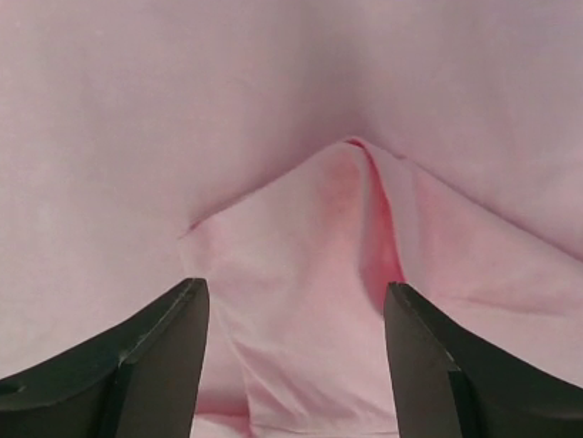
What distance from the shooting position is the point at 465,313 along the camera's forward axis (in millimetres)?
242

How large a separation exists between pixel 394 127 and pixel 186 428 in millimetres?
148

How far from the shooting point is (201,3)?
0.233 metres

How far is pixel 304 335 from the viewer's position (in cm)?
26.1

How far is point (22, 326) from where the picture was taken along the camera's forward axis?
0.978 feet

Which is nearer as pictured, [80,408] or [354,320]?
[80,408]

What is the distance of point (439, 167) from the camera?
0.228 m

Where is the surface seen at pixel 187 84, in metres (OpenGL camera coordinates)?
(-0.045, 0.058, -0.243)

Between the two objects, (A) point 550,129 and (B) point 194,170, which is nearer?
(A) point 550,129

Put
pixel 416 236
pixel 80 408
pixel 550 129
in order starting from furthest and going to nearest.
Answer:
pixel 416 236, pixel 550 129, pixel 80 408

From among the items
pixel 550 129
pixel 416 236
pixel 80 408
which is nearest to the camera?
pixel 80 408

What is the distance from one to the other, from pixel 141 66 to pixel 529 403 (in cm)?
22.0

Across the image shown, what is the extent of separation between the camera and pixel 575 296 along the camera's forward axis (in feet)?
0.741

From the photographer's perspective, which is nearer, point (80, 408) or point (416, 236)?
point (80, 408)

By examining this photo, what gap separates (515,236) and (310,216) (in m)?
0.086

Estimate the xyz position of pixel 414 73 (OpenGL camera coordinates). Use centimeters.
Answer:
(4.8, 5.7, -22.0)

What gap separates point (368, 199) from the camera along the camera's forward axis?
0.235 metres

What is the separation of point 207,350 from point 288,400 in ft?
0.154

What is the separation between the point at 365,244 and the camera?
24.3 centimetres

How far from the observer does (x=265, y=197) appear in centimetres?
24.7

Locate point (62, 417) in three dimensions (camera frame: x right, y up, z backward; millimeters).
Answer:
(-26, -22, -63)

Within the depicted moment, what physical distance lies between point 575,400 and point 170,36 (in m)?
0.216

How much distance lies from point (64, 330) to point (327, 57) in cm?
19.3
